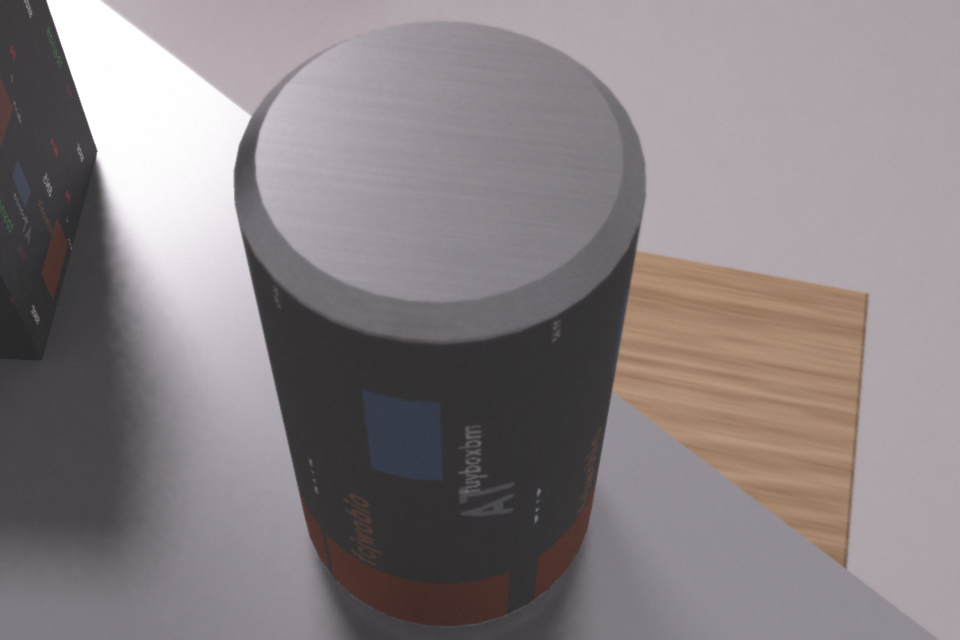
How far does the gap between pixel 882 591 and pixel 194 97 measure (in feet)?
4.32

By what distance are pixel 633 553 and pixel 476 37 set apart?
13.3 centimetres

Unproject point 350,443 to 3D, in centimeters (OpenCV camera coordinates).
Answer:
(-2.2, 2.1, 23.5)

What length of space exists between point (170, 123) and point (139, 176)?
0.066ft

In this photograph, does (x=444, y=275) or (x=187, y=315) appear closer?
(x=444, y=275)

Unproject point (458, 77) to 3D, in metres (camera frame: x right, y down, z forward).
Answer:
(-0.004, -0.040, 0.225)

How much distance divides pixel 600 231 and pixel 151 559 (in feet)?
0.50

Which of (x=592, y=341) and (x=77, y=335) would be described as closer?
(x=592, y=341)

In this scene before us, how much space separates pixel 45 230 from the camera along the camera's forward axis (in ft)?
1.10

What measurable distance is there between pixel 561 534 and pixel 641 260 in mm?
438

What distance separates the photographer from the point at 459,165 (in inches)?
8.44

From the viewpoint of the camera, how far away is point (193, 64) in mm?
1977

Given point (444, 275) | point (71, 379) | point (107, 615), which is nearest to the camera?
point (444, 275)

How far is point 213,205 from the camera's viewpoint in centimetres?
36.5

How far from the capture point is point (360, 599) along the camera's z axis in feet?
0.97

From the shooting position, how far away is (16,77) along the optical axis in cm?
31.1

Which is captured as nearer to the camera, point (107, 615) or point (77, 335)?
point (107, 615)

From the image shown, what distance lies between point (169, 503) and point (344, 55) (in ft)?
0.44

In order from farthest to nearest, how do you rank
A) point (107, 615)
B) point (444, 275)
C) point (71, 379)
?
point (71, 379)
point (107, 615)
point (444, 275)

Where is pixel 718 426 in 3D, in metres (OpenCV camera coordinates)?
(0.114, 0.051, 0.652)

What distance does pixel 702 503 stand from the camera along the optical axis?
0.32 m

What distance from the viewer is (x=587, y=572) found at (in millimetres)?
307

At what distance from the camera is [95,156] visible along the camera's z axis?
372 mm
